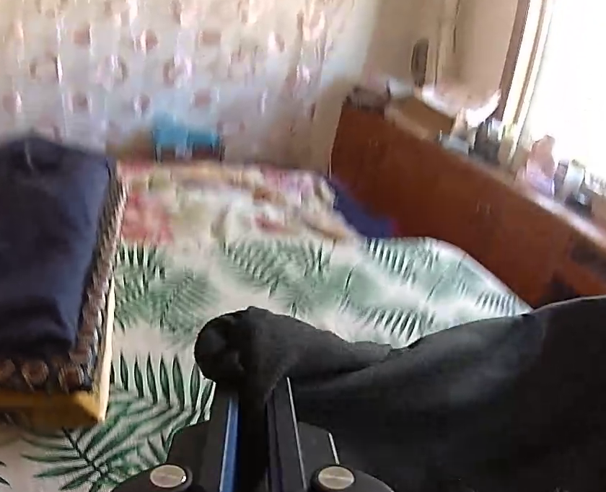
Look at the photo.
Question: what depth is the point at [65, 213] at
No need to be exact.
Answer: 12 in.

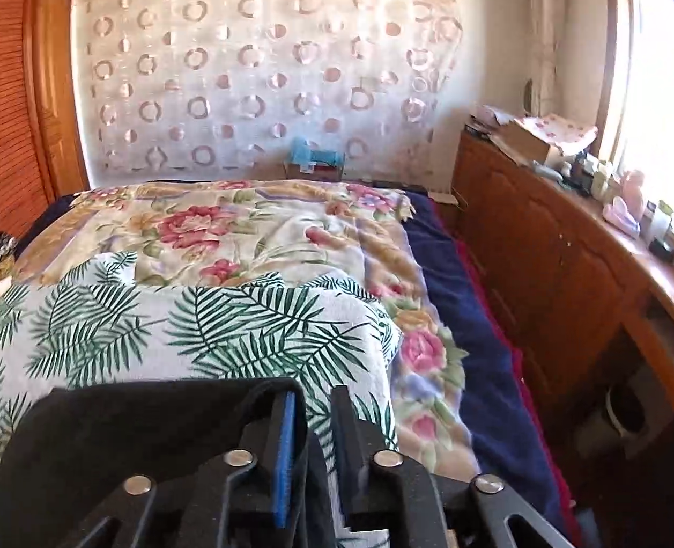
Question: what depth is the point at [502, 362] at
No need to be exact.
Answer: 25 in.

